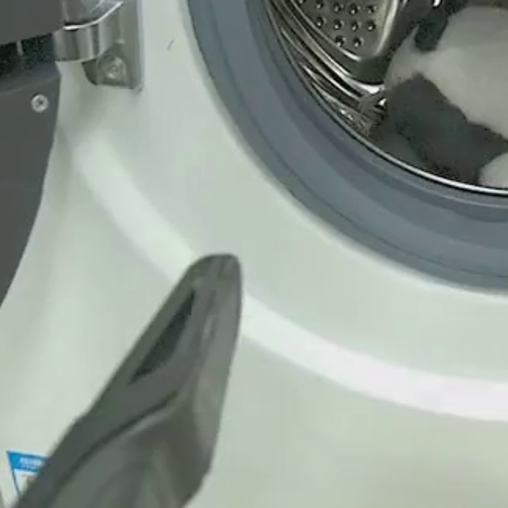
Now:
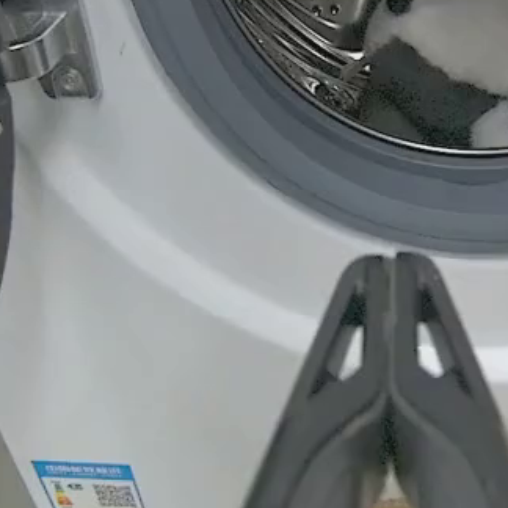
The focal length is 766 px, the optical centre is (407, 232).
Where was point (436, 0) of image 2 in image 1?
[463, 43]
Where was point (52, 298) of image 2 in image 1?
[58, 286]
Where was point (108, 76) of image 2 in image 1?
[152, 69]
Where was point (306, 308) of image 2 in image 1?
[310, 324]
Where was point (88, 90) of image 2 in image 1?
[130, 81]
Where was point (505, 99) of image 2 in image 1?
out of view
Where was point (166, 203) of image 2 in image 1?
[188, 203]
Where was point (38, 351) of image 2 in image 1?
[34, 339]
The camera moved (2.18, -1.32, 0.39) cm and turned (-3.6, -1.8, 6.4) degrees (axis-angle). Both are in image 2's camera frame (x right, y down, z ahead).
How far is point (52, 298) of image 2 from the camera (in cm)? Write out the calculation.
Match in image 1: (58, 286)
Lens distortion: small
Corrected for the turn = (58, 286) rotated by (3.6, 1.8, -6.4) degrees = (93, 274)
Shift in x = 93 - 52 = 41 px
Pixels from centre = 93 - 407 = -314 px
Depth = (focal length * move right - pixels from centre * move ahead) / shift = (766 * 2.18 - (-314) * 0.39) / 41 = (1669.88 - (-122.46)) / 41 = 1792.34 / 41 = 43.7 cm
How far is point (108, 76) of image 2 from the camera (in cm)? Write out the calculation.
Match in image 1: (152, 69)
Lens distortion: small
Corrected for the turn = (152, 69) rotated by (3.6, 1.8, -6.4) degrees = (156, 48)
Shift in x = 156 - 108 = 48 px
Pixels from centre = 156 - 407 = -251 px
Depth = (focal length * move right - pixels from centre * move ahead) / shift = (766 * 2.18 - (-251) * 0.39) / 48 = (1669.88 - (-97.89)) / 48 = 1767.77 / 48 = 36.8 cm
